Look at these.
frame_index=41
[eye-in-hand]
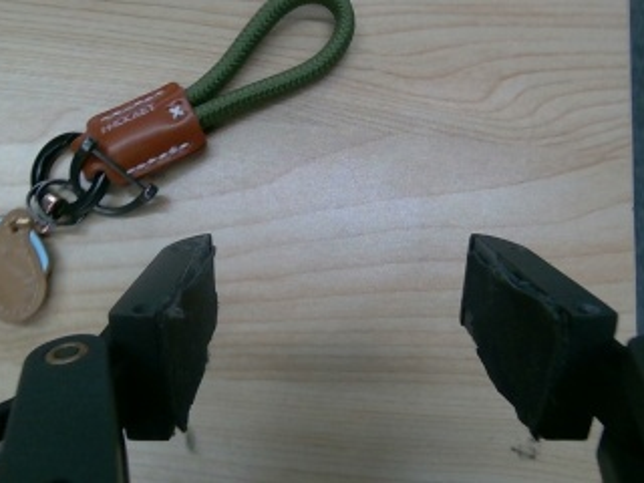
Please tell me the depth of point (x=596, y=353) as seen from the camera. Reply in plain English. Close to 6.9 cm.
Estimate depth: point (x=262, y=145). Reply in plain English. It's about 14.9 cm away.
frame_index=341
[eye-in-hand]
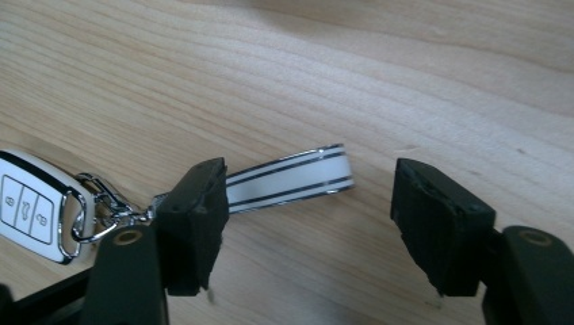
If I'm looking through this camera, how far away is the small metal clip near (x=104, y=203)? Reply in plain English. The camera is 14.7 cm from the small metal clip near (x=104, y=203).
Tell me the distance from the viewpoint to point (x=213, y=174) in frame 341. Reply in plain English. Roughly 8.7 cm from the viewpoint.
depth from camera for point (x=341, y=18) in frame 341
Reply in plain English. The camera is 12.5 cm from point (x=341, y=18) in frame 341.
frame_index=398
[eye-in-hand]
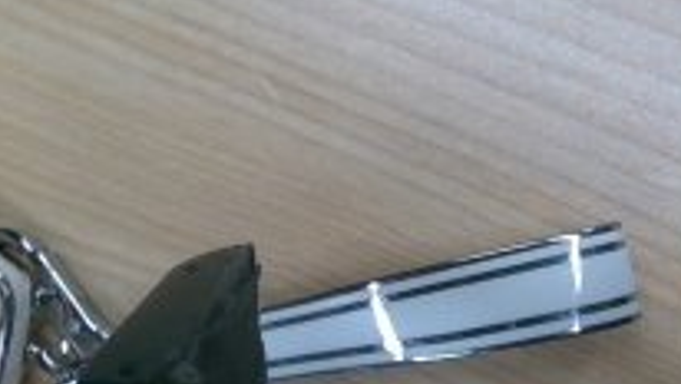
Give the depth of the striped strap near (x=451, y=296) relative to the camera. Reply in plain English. Looks like 12.6 cm.
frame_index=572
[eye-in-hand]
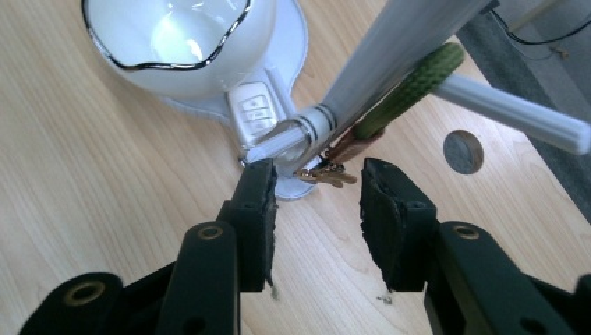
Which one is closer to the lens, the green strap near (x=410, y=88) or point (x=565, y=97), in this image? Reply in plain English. The green strap near (x=410, y=88) is the nearer one.
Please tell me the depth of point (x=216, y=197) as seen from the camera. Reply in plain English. About 26.2 cm.
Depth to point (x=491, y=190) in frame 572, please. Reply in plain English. Around 31.8 cm.
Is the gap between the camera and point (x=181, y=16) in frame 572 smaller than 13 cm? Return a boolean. false
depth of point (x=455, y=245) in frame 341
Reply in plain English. It's about 6.6 cm away.
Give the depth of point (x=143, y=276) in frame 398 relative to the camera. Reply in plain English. Looks like 15.5 cm.
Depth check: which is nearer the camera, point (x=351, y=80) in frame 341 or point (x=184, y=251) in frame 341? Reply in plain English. I'd say point (x=184, y=251) in frame 341.
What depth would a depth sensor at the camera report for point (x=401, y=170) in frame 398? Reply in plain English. It's 14.2 cm away.
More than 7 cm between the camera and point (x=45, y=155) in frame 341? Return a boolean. true
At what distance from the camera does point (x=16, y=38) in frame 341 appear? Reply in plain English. Its depth is about 16.4 cm.
